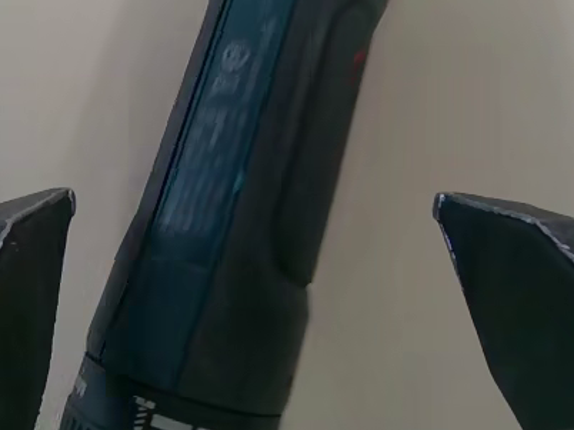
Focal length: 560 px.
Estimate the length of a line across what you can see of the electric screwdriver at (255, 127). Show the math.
Physical size ≈ 3.1 cm
Edge pixels: (175, 105), (341, 151)
Size in pixels = √((341 - 175)² + (151 - 105)²) = 172 px
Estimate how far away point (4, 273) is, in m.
0.073
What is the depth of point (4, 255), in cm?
7.4
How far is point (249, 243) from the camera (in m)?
0.089
